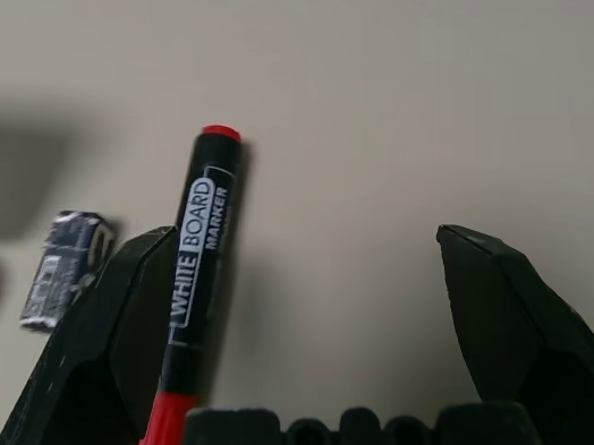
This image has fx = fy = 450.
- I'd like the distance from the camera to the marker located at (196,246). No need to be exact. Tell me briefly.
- Maybe 14cm.
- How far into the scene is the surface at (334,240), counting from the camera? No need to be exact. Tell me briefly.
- About 15cm from the camera.
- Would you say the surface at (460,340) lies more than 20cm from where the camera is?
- No.
